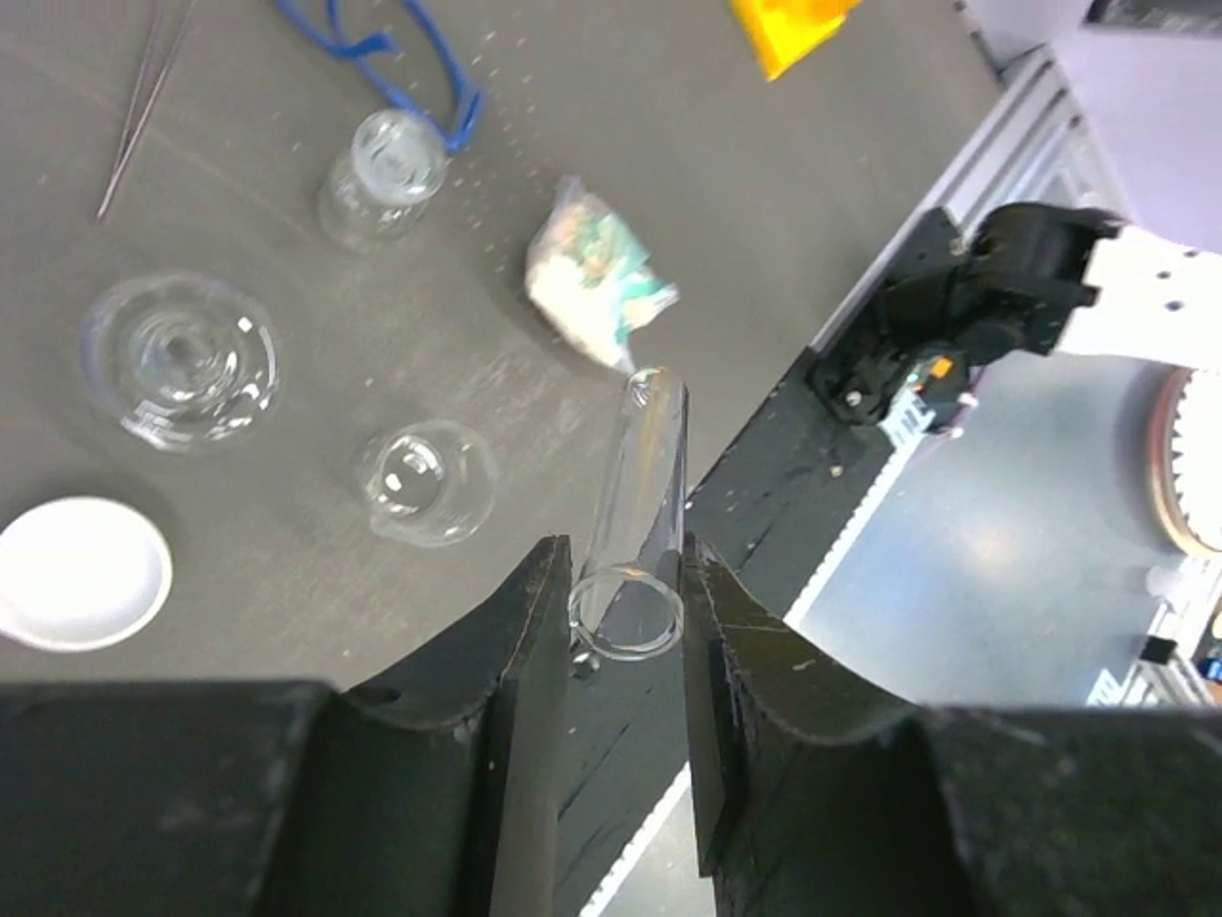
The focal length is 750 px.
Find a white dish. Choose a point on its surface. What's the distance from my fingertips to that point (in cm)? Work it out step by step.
Where the fingertips would meet: at (625, 556), depth: about 14.9 cm
White dish: at (86, 572), depth: about 32.1 cm
Forward = object depth - fingertip depth = 32.1 - 14.9 = 17.2 cm
Right of the fingertips: about -23.3 cm
Down from the fingertips: about 3.0 cm
Straight-line distance = sqrt(forward^2 + right^2 + down^2) = sqrt(17.2^2 + (-23.3)^2 + 3.0^2) = 29.1 cm
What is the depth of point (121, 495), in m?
0.341
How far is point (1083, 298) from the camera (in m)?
0.422
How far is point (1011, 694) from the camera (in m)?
0.649
